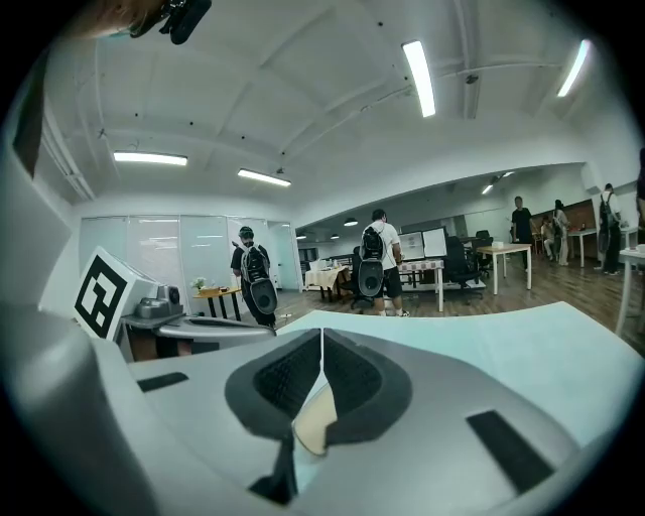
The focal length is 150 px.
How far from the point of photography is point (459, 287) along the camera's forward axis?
2.194m

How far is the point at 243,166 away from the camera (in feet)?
10.400

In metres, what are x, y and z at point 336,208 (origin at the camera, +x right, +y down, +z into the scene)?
(0.392, -1.253, 3.835)

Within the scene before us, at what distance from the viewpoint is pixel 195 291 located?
255.3cm

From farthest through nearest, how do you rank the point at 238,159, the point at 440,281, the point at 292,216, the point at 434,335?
the point at 292,216, the point at 238,159, the point at 440,281, the point at 434,335

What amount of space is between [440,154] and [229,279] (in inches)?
205.73

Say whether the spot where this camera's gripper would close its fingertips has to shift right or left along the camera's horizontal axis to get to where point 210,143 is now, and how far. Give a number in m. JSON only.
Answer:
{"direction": "left", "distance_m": 2.046}

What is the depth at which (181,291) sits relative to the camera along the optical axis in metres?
2.357

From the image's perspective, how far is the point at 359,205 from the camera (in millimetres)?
3435

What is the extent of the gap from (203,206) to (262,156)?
5.676 feet

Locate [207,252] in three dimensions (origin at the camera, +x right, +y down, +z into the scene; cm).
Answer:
(-247.6, -8.1, 285.3)

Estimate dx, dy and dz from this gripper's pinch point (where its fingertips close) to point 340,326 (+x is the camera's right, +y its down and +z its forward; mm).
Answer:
(87, 240, 494)

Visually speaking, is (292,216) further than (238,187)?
Yes

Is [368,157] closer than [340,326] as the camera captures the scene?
No

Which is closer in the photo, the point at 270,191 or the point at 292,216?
the point at 270,191

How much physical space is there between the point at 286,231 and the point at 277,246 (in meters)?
0.571

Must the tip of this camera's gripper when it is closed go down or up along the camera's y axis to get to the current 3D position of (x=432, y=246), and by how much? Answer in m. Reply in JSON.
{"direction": "up", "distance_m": 0.193}

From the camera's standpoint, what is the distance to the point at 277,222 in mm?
4433

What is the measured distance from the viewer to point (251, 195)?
12.355 ft

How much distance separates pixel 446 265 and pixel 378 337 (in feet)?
8.314

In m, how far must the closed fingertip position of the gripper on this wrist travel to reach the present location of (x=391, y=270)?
1.918

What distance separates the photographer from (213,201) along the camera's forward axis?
2.989m

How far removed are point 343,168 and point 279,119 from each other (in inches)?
75.04

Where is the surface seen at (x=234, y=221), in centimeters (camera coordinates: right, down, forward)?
(-213.3, -86.2, 339.6)

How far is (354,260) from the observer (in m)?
2.991

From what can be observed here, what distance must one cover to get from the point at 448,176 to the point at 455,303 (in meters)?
2.297

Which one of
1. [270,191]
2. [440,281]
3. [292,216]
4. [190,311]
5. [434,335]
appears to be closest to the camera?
[434,335]
